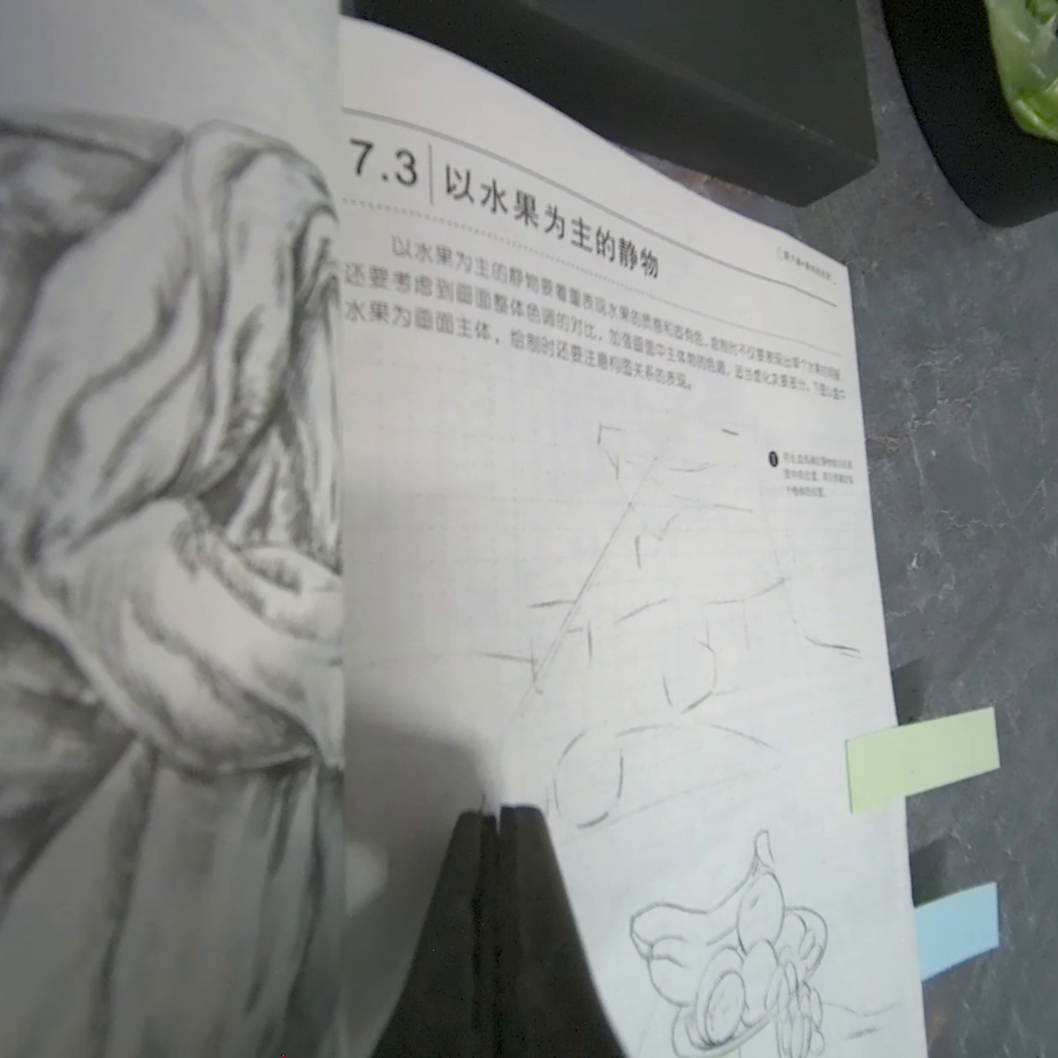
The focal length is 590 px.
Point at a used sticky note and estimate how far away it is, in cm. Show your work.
Pixel: (909, 758)
Opposite edges: (911, 724), (930, 788)
Span in the image = √((930 − 911)² + (788 − 724)²) = 67 px
Physical span ≈ 2.4 cm
Depth = focal length × physical span ÷ span in the image = 590 × 2.4 ÷ 67 = 21.1 cm
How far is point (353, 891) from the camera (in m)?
0.08
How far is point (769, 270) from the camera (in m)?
0.17
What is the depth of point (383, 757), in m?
0.09
